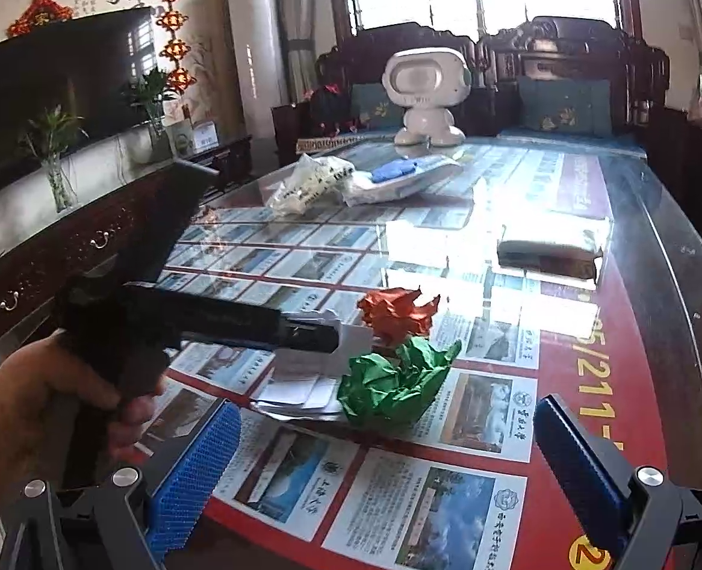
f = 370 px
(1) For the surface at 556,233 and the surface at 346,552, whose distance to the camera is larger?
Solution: The surface at 556,233
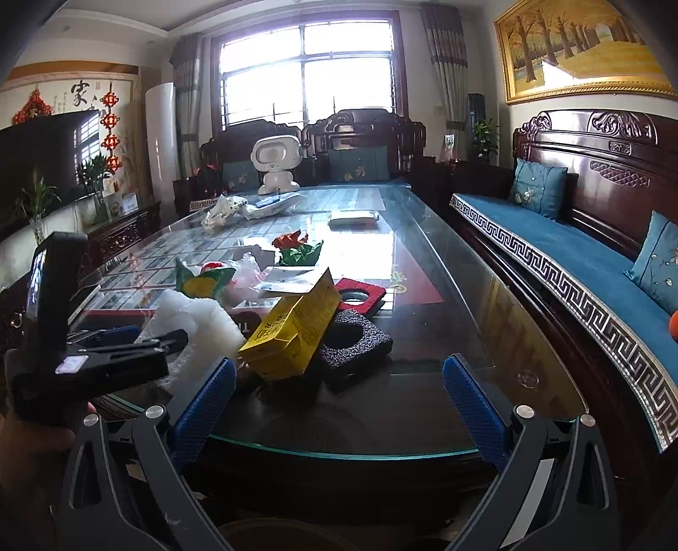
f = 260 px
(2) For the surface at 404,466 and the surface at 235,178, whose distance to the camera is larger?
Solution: The surface at 235,178
